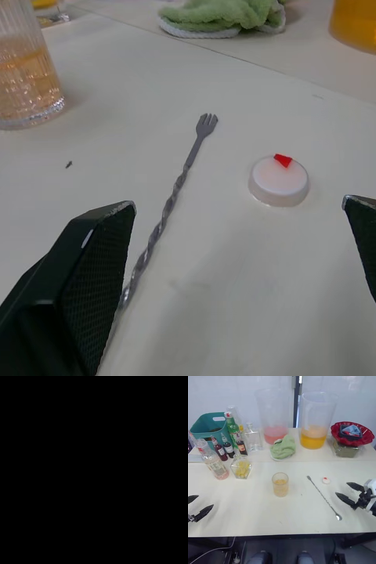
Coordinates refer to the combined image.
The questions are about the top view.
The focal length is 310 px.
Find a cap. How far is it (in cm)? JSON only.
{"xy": [277, 180], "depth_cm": 19.3}
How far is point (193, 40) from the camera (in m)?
0.39
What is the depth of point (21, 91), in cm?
24.2
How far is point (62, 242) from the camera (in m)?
0.07
